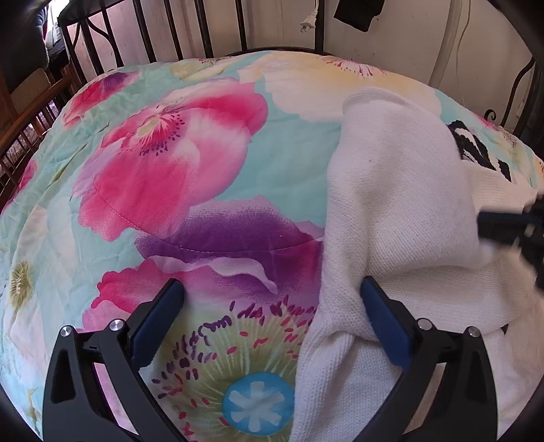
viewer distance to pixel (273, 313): 3.5 inches
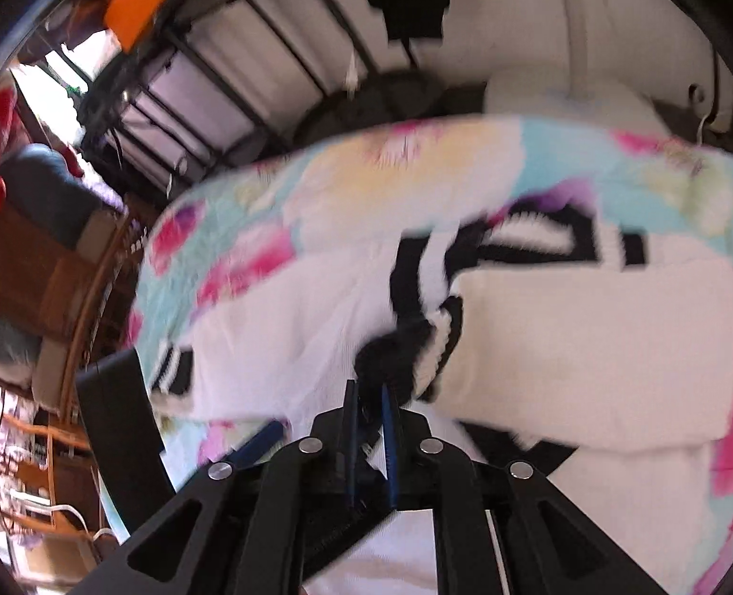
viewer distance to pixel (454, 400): 6.7 inches
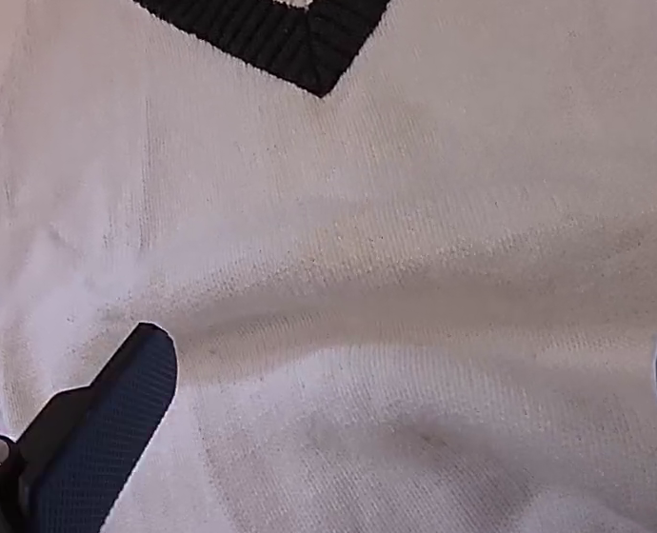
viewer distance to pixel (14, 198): 9.1 inches
